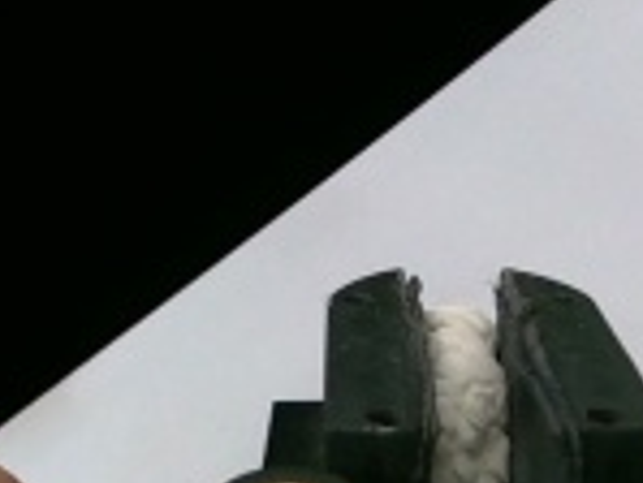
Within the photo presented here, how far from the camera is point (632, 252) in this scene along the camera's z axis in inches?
13.49

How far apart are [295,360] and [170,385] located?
0.077m

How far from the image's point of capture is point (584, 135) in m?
0.429

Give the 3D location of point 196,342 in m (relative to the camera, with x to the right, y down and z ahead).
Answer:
(-0.062, 0.052, 0.476)

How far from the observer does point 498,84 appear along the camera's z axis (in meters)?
0.528

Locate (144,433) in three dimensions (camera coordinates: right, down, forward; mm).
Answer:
(-81, 89, 431)

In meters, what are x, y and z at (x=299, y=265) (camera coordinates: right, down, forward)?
(-0.010, 0.013, 0.484)

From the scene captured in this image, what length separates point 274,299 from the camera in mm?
467

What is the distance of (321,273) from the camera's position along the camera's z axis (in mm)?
462

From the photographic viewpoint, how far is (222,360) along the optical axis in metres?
0.448

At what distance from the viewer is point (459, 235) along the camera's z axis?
1.379ft

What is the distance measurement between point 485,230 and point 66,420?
0.776 feet

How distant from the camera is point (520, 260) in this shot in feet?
1.243

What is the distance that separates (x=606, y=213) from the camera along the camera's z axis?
37.0 centimetres
